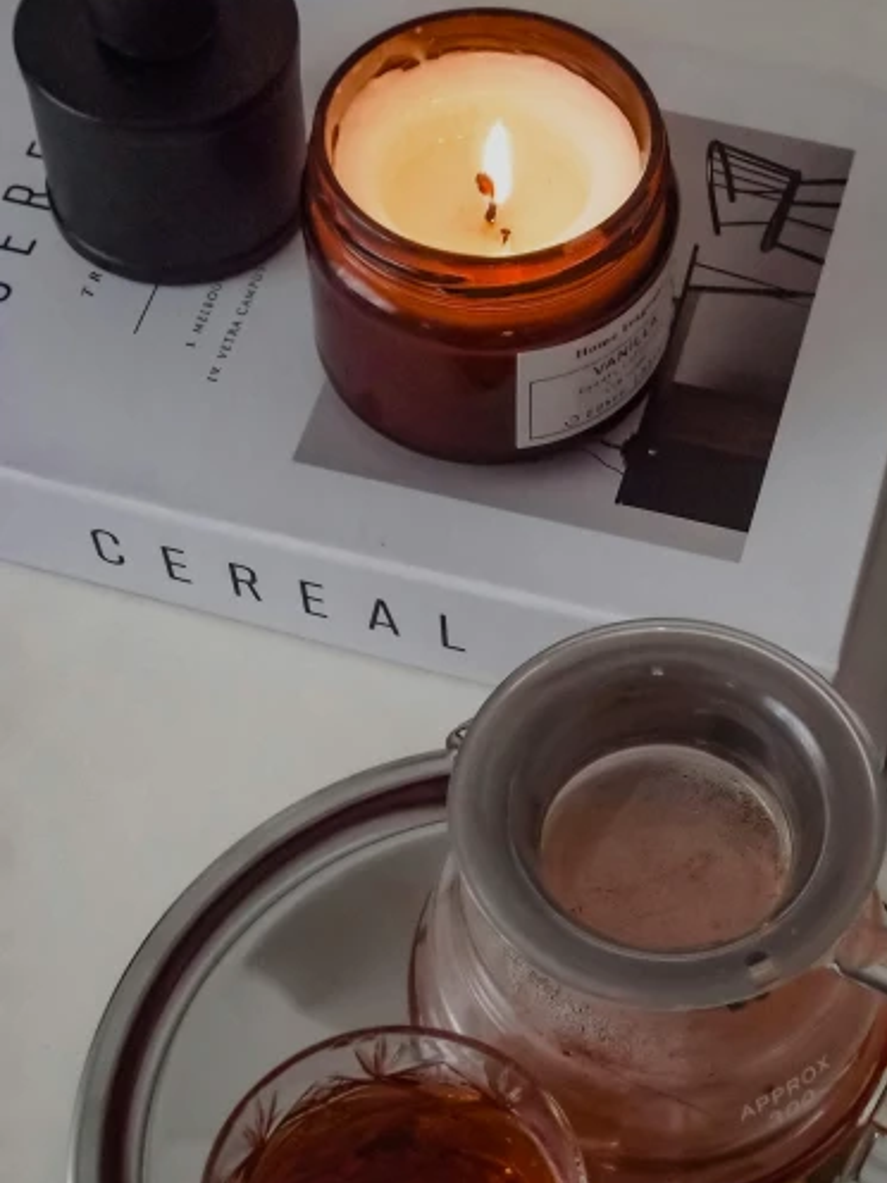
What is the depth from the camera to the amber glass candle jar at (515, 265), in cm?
47.0
